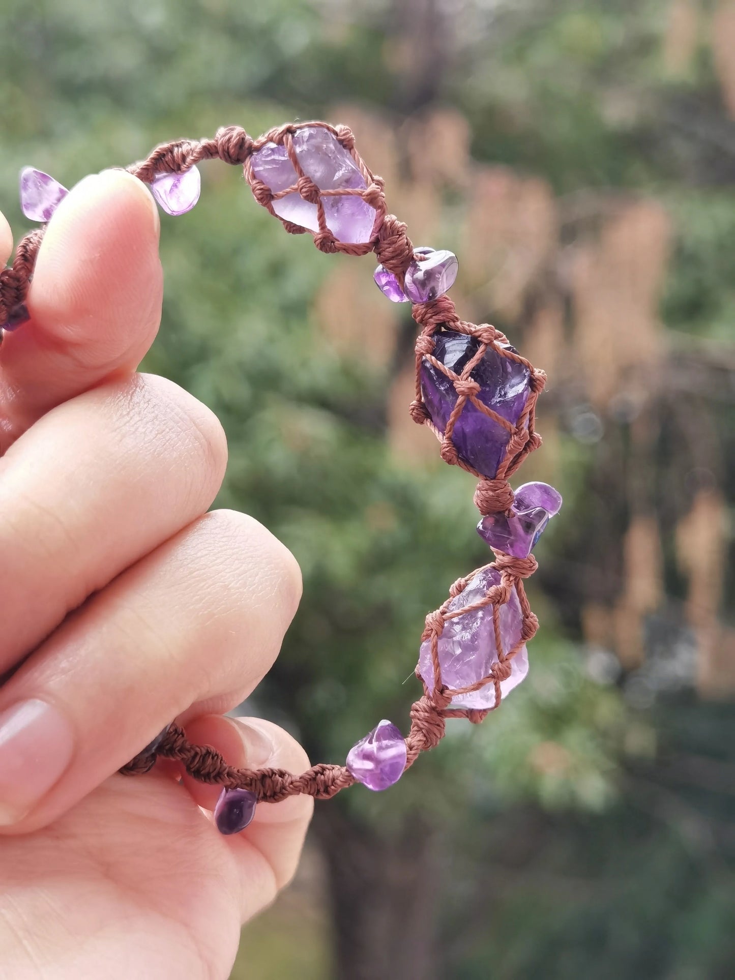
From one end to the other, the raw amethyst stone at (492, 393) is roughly two centimetres.
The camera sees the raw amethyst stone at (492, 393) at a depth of seventeen centimetres.
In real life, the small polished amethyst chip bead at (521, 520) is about one centimetre long.
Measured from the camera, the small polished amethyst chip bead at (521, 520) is eighteen centimetres away.
